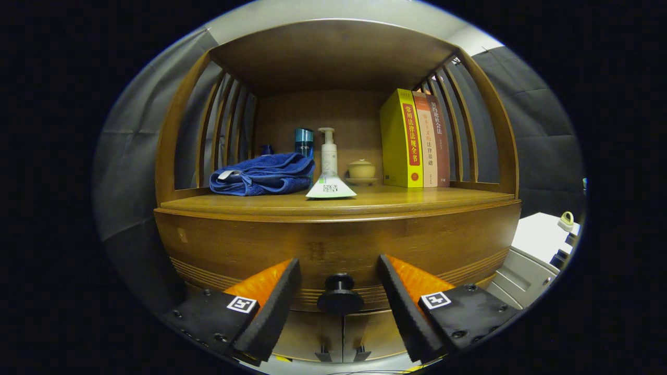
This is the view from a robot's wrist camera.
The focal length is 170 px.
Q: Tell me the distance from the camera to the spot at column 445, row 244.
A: Approximately 14.8 cm.
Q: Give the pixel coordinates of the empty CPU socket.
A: I don't see any empty CPU socket in this image.
